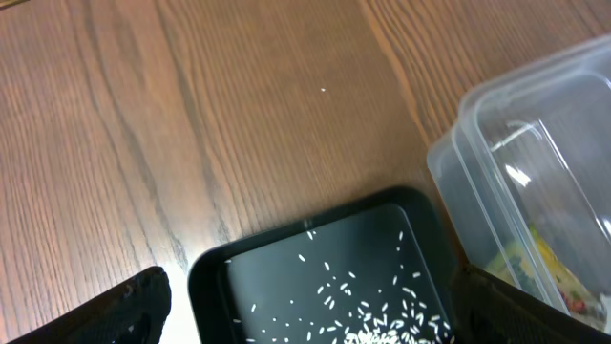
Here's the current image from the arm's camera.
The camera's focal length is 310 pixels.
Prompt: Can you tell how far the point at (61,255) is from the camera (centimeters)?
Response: 26.6

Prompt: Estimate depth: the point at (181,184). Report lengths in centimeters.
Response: 27.5

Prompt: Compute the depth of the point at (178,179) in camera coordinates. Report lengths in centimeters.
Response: 27.6

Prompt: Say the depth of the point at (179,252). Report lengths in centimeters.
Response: 26.4

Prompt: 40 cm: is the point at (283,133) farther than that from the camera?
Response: no

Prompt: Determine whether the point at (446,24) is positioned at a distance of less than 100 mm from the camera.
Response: no

